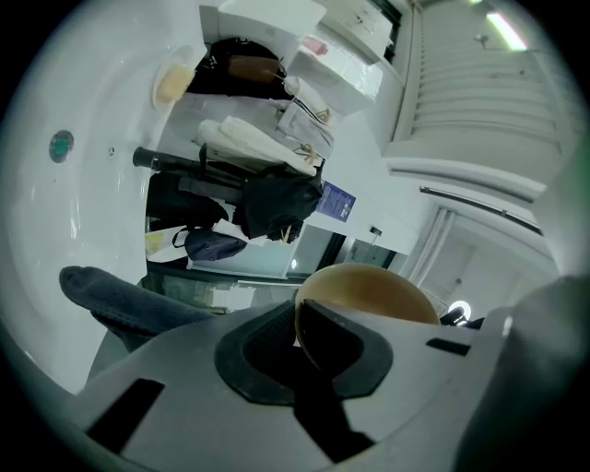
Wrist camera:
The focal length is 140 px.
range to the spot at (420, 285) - 2.43 metres
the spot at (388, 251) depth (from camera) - 2.94 metres
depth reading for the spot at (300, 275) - 2.11 metres
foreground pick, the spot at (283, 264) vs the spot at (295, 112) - the spot at (295, 112)
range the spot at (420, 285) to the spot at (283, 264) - 3.12 metres
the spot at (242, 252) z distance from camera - 1.56 metres
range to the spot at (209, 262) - 1.43 metres
